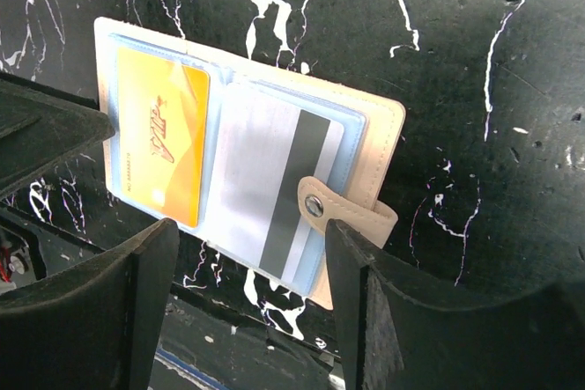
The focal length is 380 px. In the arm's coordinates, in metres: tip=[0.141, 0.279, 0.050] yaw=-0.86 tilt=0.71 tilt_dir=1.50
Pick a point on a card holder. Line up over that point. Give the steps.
Card holder: at (248, 150)
Going straight down, the gripper lands at: (284, 201)
Gap right in the image: about -0.019 m
Gap up in the image: about 0.021 m
Image right, in the arm's axes = (cos(yaw), sin(yaw)) = (cos(-0.86), sin(-0.86)) = (0.652, -0.758)
Image up, in the arm's axes = (-sin(yaw), cos(yaw)) = (0.758, 0.652)
Move = gap right * image right + gap up * image up = -0.019 * (0.652, -0.758) + 0.021 * (0.758, 0.652) = (0.004, 0.028) m
Goal = tip + move = (0.141, 0.279) + (0.004, 0.028) = (0.145, 0.307) m
Distance to move = sqrt(0.004^2 + 0.028^2) = 0.028 m
Lined up before moving (within 0.02 m)? 0.028 >= 0.02, so no
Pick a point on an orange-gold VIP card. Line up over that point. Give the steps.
Orange-gold VIP card: at (163, 86)
Going straight down, the gripper lands at: (284, 201)
Gap right in the image: about -0.064 m
Gap up in the image: about 0.046 m
Image right, in the arm's axes = (cos(yaw), sin(yaw)) = (cos(-0.86), sin(-0.86)) = (0.652, -0.758)
Image up, in the arm's axes = (-sin(yaw), cos(yaw)) = (0.758, 0.652)
Move = gap right * image right + gap up * image up = -0.064 * (0.652, -0.758) + 0.046 * (0.758, 0.652) = (-0.007, 0.079) m
Goal = tip + move = (0.141, 0.279) + (-0.007, 0.079) = (0.134, 0.358) m
Distance to move = sqrt((-0.007)^2 + 0.079^2) = 0.079 m
Lined up before moving (within 0.02 m)? 0.079 >= 0.02, so no
